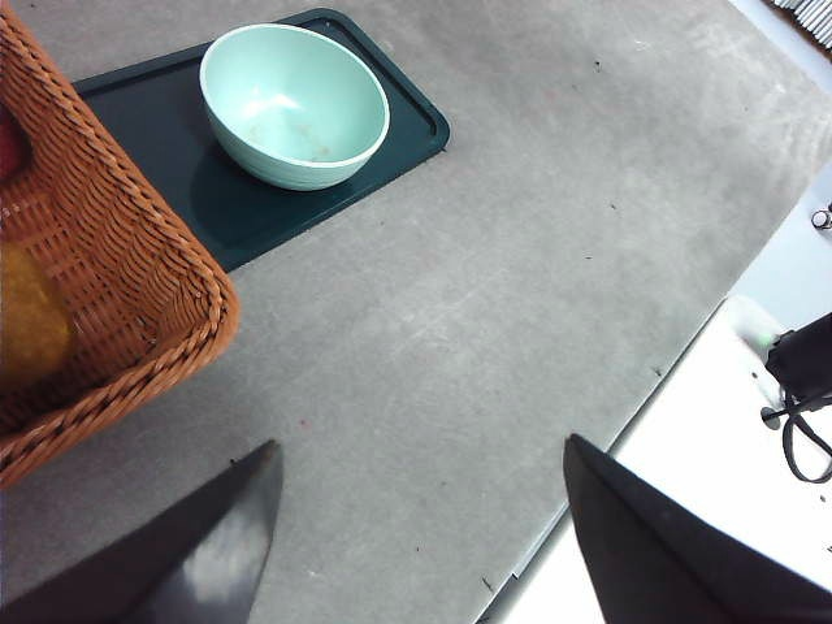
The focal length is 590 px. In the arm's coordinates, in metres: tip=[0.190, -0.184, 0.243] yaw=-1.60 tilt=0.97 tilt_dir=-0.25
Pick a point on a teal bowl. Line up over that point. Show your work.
Teal bowl: at (299, 111)
Going straight down, the gripper lands at: (295, 600)
Offset right in the image ≈ -0.040 m
Offset up in the image ≈ 0.328 m
Image right, in the arm's axes = (cos(yaw), sin(yaw)) = (cos(-1.60), sin(-1.60)) = (-0.029, -1.000)
Image up, in the arm's axes = (-sin(yaw), cos(yaw)) = (1.000, -0.029)
Move = offset right · image right + offset up · image up = -0.040 · (-0.029, -1.000) + 0.328 · (1.000, -0.029) = (0.329, 0.030) m
New position = tip + move = (0.190, -0.184) + (0.329, 0.030) = (0.519, -0.154) m
Distance to move = √(0.329² + 0.030²) = 0.330 m
Lined up to begin with (within 0.02 m)? 0.330 ≥ 0.02, so no
